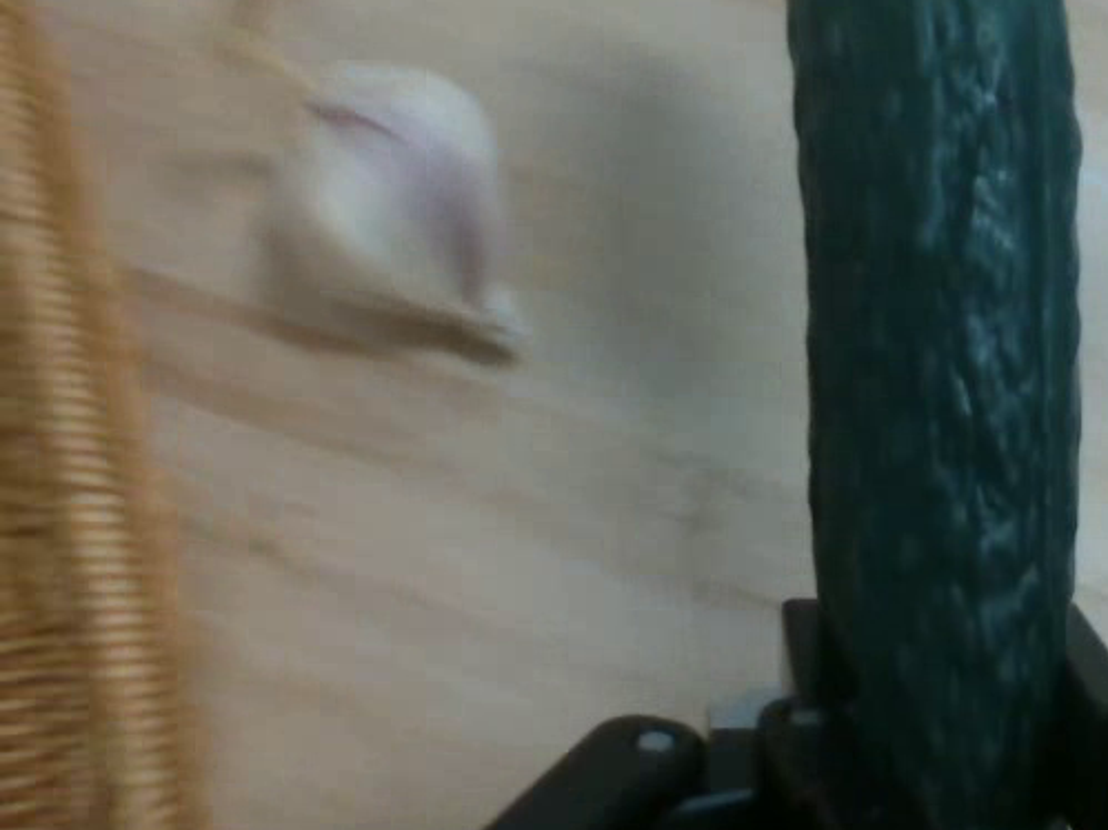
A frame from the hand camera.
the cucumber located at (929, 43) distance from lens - 14.4 cm.
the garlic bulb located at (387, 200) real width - 4.2 cm.
